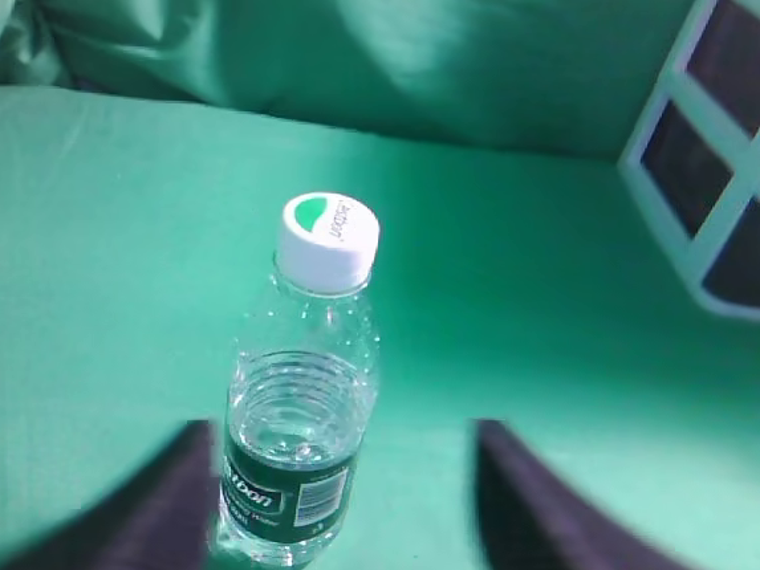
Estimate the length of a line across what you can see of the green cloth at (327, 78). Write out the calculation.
True size ~ 54.9 cm
Edges: (82, 78), (654, 78)
Apparent size = 654 - 82 = 572 px
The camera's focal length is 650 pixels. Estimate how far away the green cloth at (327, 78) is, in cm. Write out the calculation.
Depth = focal length * true size / apparent size = 650 * 54.9 / 572 = 62.4 cm
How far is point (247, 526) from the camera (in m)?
0.28
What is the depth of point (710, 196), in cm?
50.7
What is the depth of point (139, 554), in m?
0.08
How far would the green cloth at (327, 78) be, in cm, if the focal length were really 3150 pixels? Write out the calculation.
Depth = focal length * true size / apparent size = 3150 * 54.9 / 572 = 302.3 cm
